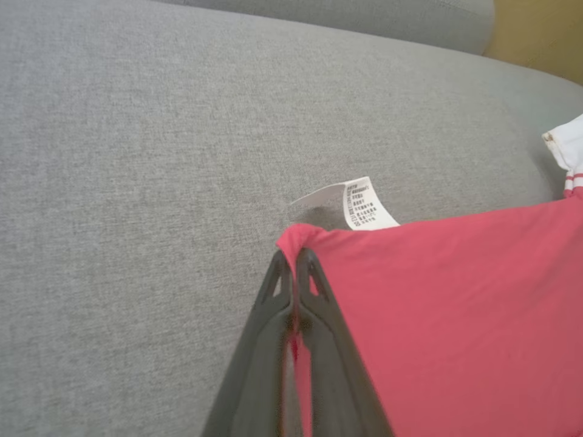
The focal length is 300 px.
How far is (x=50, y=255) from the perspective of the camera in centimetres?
12.3

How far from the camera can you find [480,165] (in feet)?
0.773

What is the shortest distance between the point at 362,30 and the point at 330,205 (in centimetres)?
38.7

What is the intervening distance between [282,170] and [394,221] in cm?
7.0

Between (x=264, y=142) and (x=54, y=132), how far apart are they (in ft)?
0.346

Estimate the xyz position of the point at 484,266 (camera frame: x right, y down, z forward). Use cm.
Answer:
(11.8, 2.9, 17.7)

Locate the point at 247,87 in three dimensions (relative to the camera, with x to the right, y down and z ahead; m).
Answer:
(-0.028, -0.084, 0.194)

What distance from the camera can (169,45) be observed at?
0.627 feet

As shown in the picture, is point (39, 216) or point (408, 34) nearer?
point (39, 216)

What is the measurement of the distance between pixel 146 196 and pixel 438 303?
0.530 ft

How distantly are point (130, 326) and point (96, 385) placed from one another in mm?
24

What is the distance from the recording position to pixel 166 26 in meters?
0.199

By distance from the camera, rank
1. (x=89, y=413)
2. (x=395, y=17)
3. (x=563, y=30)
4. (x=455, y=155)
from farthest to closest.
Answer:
(x=563, y=30) > (x=395, y=17) > (x=455, y=155) > (x=89, y=413)

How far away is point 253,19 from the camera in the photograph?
0.231 m

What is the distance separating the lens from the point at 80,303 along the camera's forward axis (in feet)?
0.392

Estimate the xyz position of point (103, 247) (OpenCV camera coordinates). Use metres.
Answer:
(-0.083, 0.013, 0.130)

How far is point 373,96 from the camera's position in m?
0.228

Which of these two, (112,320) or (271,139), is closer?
(112,320)

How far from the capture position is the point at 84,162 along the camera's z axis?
0.142 meters

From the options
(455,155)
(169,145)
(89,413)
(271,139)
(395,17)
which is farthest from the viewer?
(395,17)

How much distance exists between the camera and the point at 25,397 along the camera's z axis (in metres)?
0.103

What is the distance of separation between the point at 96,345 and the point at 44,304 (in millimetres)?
27

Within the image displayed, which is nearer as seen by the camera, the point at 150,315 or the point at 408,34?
the point at 150,315
